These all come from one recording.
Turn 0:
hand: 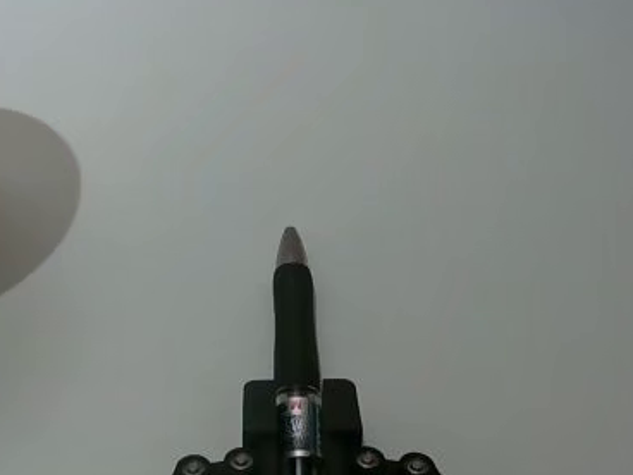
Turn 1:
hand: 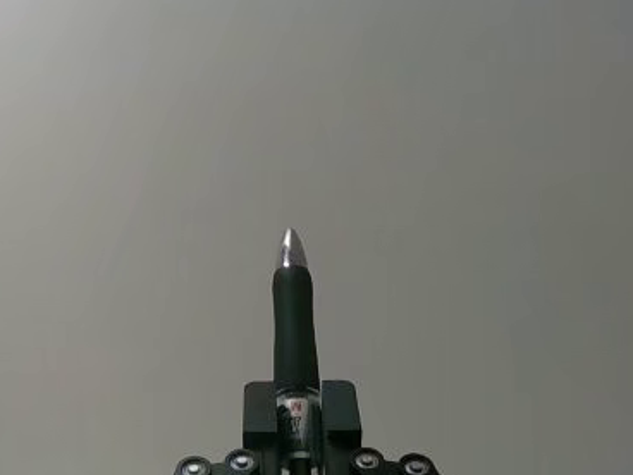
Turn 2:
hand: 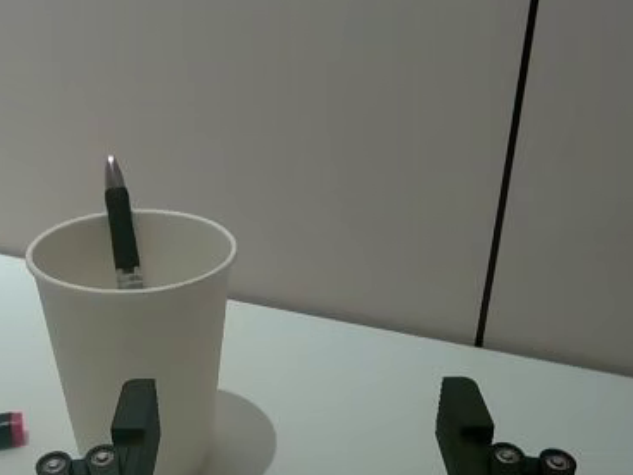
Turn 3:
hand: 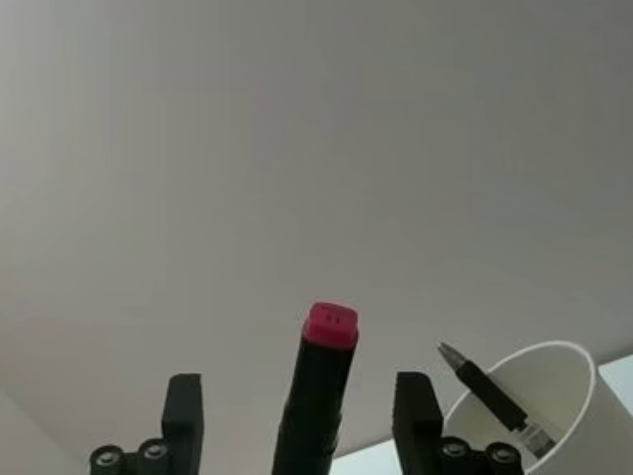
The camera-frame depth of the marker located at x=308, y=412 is 16 cm.
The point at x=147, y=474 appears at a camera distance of 14 cm.
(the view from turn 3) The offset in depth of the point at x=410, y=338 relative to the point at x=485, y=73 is 15 cm.
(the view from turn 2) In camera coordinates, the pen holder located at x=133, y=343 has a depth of 26 cm.
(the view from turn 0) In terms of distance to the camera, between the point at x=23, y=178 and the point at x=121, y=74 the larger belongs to the point at x=121, y=74.
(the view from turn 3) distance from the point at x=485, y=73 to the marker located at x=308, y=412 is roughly 30 cm
